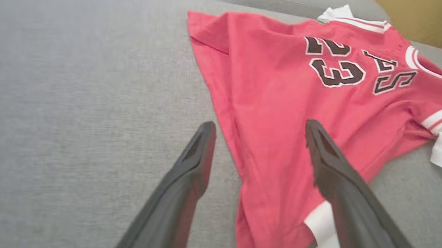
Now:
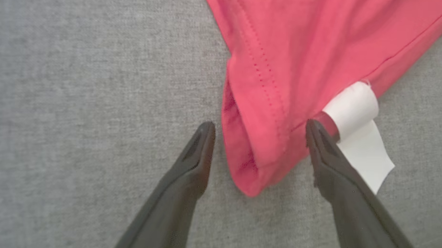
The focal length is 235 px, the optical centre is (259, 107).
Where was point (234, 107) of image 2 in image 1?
[244, 220]
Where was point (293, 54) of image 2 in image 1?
[281, 183]
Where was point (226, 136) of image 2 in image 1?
[237, 241]
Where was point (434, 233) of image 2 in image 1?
out of view
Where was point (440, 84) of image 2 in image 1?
[394, 198]
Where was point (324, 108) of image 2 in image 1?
[304, 221]
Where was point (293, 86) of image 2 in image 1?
[282, 205]
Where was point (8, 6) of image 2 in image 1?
[108, 150]
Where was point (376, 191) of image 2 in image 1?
out of view
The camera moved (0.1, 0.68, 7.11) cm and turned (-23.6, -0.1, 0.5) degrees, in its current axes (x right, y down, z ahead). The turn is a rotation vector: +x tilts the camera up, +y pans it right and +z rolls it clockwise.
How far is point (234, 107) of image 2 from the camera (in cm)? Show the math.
Match in image 1: (244, 220)
Lens distortion: small
Without the rotation = (244, 220) rotated by (23.6, 0.1, -0.5) degrees = (246, 116)
Disparity in x = 246 - 234 = 12 px
Pixels from centre = 246 - 259 = -13 px
Depth = (focal length · move right - pixels from centre · move ahead) / disparity = (235 · 0.1 - (-13) · 7.11) / 12 = (23.5 - (-92.43)) / 12 = 115.93 / 12 = 9.7 cm
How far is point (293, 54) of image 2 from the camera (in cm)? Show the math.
Match in image 1: (281, 183)
Lens distortion: small
Without the rotation = (281, 183) rotated by (23.6, 0.1, -0.5) degrees = (281, 83)
Disparity in y = 83 - 54 = 29 px
Pixels from centre = 83 - 107 = -24 px
Depth = (focal length · move down - pixels from centre · move ahead) / disparity = (235 · 0.68 - (-24) · 7.11) / 29 = (159.8 - (-170.64)) / 29 = 330.44 / 29 = 11.4 cm
